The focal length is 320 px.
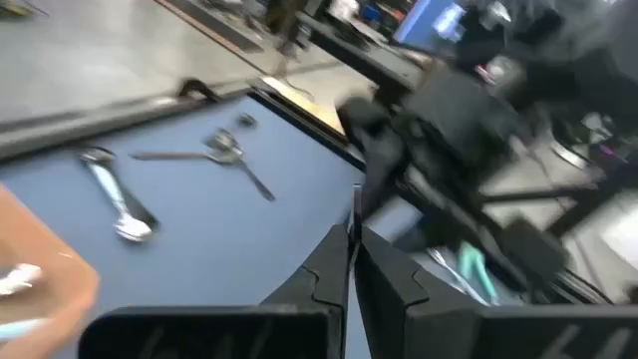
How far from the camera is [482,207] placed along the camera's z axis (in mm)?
218

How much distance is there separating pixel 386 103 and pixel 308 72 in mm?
2834

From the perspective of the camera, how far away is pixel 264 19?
14.271ft

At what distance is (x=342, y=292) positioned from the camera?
0.063 m

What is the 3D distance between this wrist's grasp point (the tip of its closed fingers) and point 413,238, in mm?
128

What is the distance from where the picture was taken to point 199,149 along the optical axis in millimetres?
549

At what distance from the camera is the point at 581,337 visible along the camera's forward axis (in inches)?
1.40

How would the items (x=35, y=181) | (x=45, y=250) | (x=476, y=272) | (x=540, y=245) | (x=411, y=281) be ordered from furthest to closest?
(x=476, y=272) → (x=35, y=181) → (x=45, y=250) → (x=540, y=245) → (x=411, y=281)

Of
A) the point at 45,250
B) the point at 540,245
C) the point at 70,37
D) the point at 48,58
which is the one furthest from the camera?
the point at 70,37

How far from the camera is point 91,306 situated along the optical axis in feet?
0.994

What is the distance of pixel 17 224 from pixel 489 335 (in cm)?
38.5

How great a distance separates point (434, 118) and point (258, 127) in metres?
0.518

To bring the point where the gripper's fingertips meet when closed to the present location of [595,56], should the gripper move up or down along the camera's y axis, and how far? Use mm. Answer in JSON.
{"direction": "up", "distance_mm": 87}

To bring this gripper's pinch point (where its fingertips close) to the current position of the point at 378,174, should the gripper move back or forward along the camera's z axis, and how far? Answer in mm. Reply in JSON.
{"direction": "forward", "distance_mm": 123}

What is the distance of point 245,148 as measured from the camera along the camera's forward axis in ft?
1.998

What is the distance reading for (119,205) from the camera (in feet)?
1.282

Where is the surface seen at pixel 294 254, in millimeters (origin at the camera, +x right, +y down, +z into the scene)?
(-39, 104, 465)

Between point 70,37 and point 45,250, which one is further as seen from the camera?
point 70,37

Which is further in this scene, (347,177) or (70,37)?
(70,37)

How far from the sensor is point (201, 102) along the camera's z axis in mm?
646

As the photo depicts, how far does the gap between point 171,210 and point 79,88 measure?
198.7cm

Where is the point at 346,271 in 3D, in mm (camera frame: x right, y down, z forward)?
(6, 20, 73)

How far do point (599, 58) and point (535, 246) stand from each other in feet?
0.366

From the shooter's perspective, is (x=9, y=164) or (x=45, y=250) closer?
(x=45, y=250)

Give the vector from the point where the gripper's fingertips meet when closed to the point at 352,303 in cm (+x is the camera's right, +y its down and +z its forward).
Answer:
(3.2, 14.7, 33.4)

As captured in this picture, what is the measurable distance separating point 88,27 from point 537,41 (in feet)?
10.274

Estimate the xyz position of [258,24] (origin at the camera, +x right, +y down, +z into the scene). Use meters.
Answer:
(-0.855, -2.141, 4.346)
